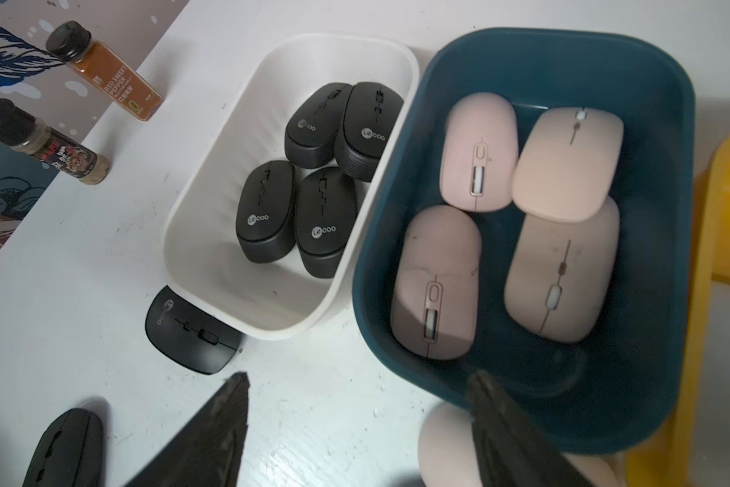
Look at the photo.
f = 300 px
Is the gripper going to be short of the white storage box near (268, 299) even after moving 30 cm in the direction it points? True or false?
False
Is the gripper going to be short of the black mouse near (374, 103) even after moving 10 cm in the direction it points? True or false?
True
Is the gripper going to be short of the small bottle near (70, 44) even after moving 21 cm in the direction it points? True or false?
True
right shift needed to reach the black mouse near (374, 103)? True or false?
True
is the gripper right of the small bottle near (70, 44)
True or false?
True
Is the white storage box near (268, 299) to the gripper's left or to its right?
left
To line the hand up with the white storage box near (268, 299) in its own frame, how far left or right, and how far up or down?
Left: 8.3 cm / down: 9.3 cm
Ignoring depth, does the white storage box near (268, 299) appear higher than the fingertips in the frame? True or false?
True
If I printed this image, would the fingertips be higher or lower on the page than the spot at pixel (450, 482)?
Higher
